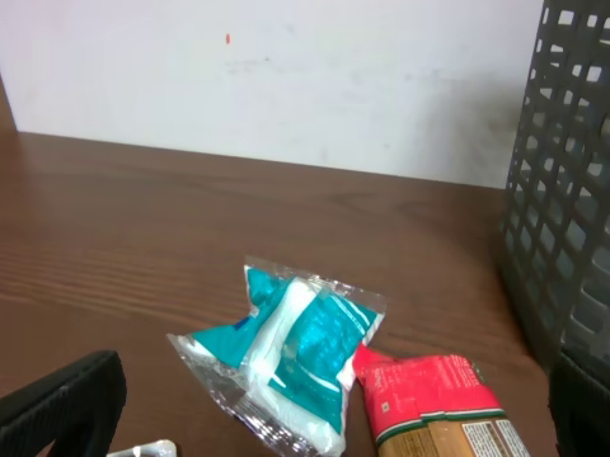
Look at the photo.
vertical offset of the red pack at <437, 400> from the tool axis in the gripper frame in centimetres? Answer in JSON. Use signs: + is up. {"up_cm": -12.7}
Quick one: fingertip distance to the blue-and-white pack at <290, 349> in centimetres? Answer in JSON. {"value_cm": 16.1}
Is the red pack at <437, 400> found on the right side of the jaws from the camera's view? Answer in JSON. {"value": true}
